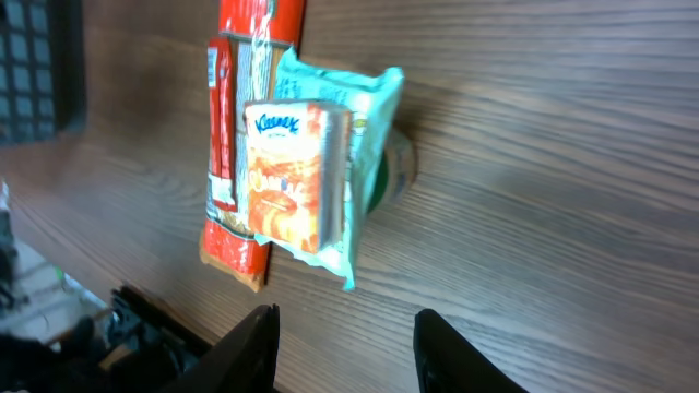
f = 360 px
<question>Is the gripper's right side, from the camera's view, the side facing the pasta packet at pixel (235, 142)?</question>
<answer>no</answer>
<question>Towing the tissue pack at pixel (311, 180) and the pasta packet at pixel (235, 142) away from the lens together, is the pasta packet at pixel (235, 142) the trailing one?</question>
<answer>no</answer>
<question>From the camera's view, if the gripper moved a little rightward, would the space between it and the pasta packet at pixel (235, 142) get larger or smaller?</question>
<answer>larger</answer>
